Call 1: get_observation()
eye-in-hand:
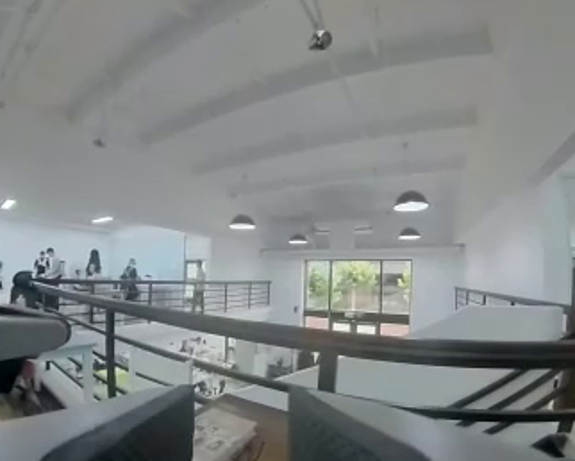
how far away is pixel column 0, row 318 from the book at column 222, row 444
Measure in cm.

66.9

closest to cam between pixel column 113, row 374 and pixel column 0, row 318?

pixel column 0, row 318

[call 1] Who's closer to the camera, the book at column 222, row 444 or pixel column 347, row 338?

book at column 222, row 444

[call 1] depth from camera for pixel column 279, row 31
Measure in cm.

281.3

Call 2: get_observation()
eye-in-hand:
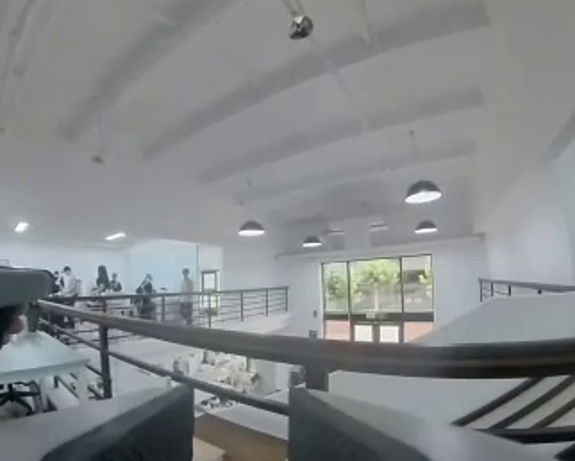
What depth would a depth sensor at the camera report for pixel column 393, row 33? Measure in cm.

285.0

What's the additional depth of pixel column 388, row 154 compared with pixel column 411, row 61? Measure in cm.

230.5

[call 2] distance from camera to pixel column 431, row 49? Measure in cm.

296.7

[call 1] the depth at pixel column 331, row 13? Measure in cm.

254.9

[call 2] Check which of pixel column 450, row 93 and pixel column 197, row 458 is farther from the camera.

pixel column 450, row 93

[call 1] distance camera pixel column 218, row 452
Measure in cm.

53.3

